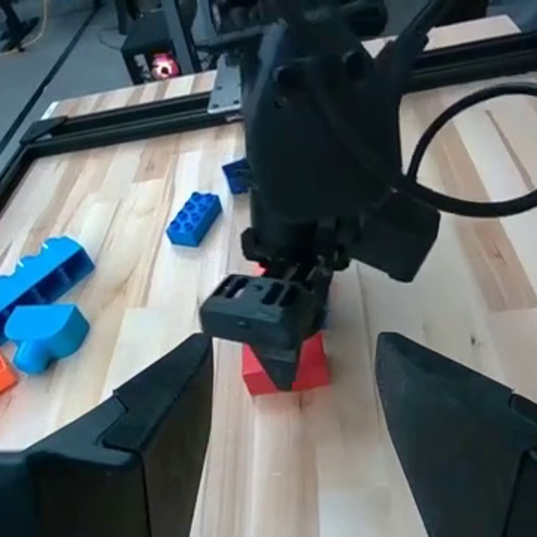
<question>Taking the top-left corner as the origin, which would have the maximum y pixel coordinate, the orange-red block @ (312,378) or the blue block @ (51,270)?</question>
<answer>the orange-red block</answer>
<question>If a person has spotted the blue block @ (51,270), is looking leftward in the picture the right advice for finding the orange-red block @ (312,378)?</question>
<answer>no</answer>
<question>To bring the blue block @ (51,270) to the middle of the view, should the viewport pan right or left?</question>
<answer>left</answer>
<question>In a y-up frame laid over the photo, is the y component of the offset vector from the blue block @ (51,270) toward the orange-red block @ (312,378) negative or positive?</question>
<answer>negative</answer>
